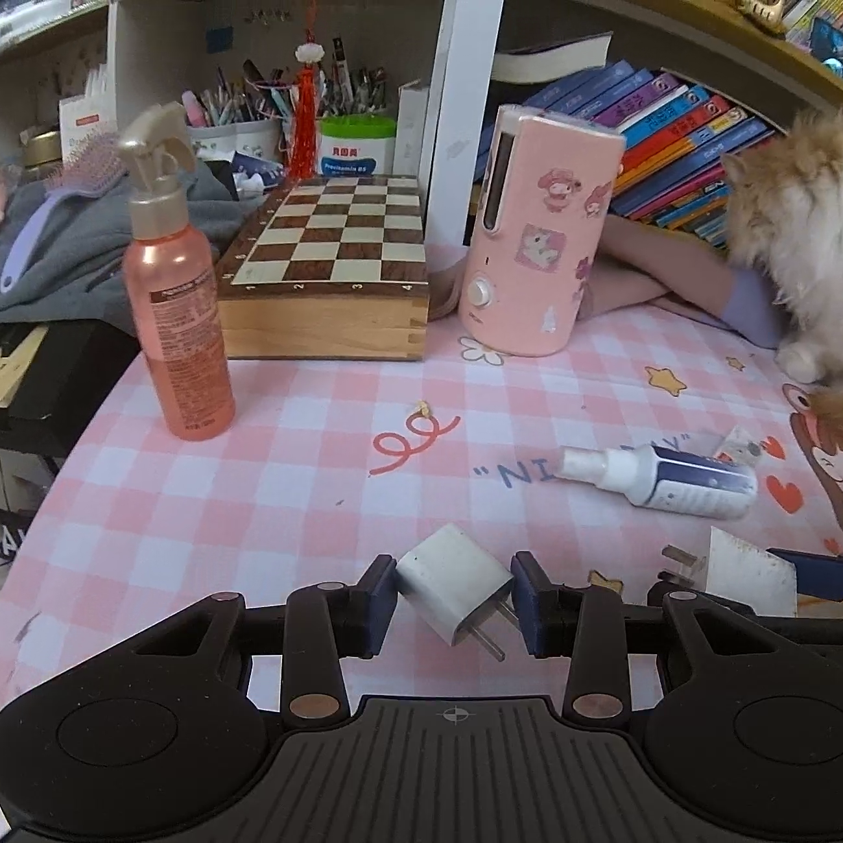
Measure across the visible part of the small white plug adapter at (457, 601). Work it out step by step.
Real size ≈ 2.8 cm
Edges: (434, 630), (493, 557)
Size in pixels = sqrt((493 - 434)^2 + (630 - 557)^2) = 94 px
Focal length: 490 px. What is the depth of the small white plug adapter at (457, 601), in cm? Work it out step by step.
Depth = focal length * real size / size in pixels = 490 * 2.8 / 94 = 14.6 cm
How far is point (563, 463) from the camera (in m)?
0.242
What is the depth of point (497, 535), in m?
0.230
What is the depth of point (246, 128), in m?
0.470
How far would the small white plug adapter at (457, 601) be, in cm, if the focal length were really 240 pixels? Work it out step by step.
Depth = focal length * real size / size in pixels = 240 * 2.8 / 94 = 7.1 cm
